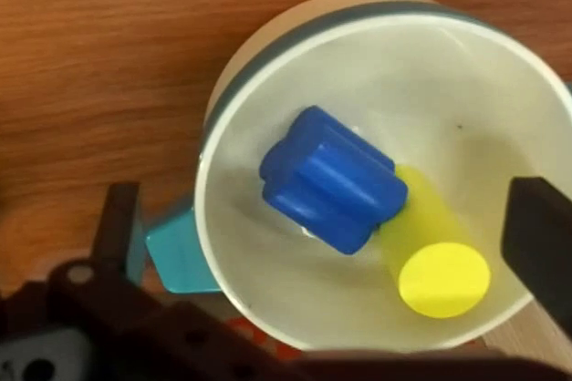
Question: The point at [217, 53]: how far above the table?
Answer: It's 0 mm up.

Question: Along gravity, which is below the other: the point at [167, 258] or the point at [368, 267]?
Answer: The point at [368, 267] is lower.

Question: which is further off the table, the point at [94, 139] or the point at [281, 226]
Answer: It's the point at [281, 226].

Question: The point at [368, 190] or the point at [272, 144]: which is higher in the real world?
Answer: The point at [368, 190] is higher.

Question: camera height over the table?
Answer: It's 247 mm up.

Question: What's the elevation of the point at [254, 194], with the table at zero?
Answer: Its height is 29 mm.

